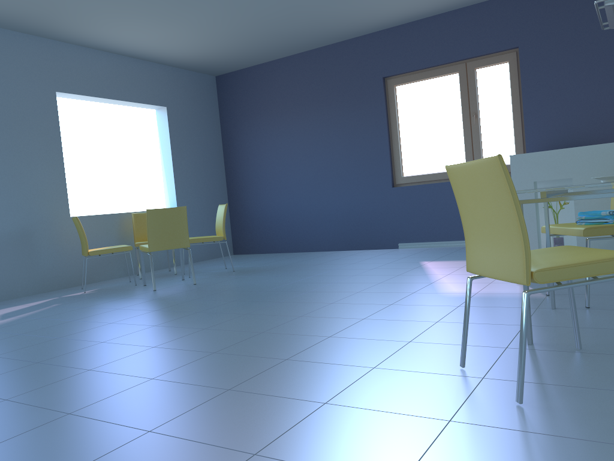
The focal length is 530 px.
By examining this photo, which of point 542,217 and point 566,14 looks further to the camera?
point 566,14

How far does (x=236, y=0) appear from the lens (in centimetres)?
479

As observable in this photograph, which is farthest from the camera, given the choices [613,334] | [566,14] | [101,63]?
[101,63]

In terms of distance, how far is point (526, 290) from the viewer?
1492mm

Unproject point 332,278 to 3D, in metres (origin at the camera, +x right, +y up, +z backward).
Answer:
(0.20, -0.39, -4.27)

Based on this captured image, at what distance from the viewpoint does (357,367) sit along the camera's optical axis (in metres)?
1.95

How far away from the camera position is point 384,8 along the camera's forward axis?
536 centimetres

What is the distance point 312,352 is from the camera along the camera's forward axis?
2.21m

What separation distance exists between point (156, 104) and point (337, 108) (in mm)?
2205

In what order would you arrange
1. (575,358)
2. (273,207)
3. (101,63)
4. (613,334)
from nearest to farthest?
(575,358) < (613,334) < (101,63) < (273,207)

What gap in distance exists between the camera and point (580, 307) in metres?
2.54

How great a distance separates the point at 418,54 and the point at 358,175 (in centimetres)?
150

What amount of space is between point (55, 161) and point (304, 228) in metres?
2.99

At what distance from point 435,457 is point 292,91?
235 inches

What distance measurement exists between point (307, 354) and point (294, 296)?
4.64 ft

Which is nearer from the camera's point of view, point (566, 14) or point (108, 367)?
point (108, 367)

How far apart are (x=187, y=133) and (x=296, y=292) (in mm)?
3820

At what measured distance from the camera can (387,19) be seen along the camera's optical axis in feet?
18.7

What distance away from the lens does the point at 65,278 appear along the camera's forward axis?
5336mm

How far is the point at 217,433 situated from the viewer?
4.87 feet

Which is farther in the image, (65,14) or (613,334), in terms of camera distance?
(65,14)

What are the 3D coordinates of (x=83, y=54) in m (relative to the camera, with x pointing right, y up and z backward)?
(-2.38, 1.87, -5.64)

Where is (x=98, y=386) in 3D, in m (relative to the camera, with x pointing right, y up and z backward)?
(-0.79, -0.59, -2.02)
